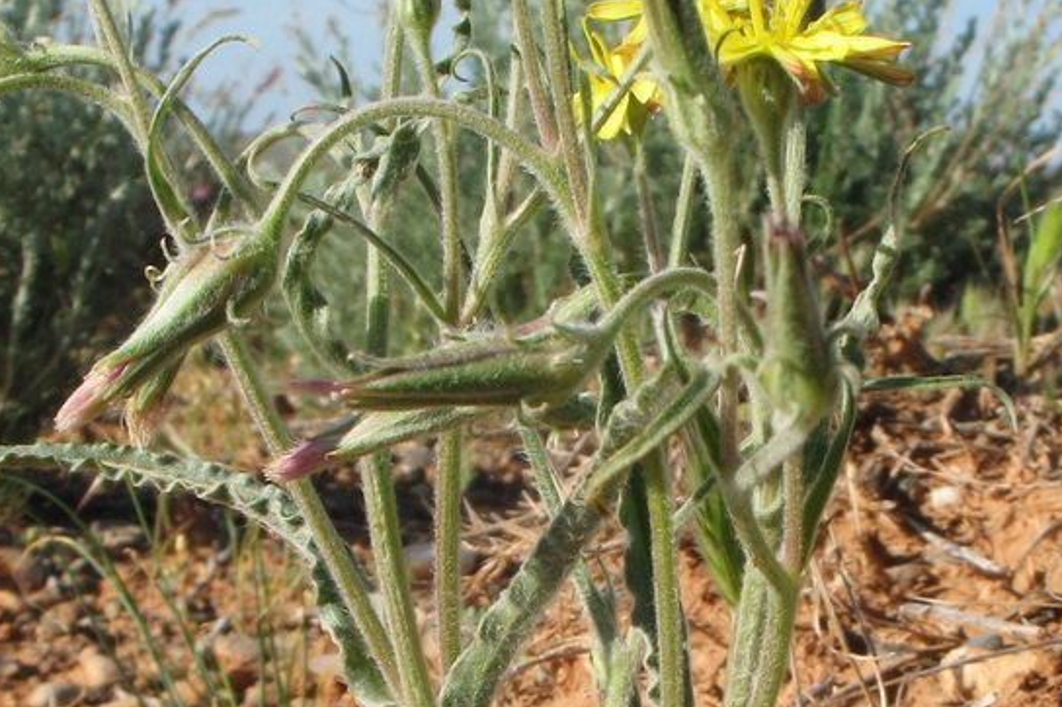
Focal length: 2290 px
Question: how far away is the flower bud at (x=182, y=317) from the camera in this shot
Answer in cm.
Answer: 24.3 centimeters.

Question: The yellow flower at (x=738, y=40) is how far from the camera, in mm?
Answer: 254 millimeters.

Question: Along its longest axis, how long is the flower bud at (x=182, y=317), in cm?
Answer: 3.2 centimeters.

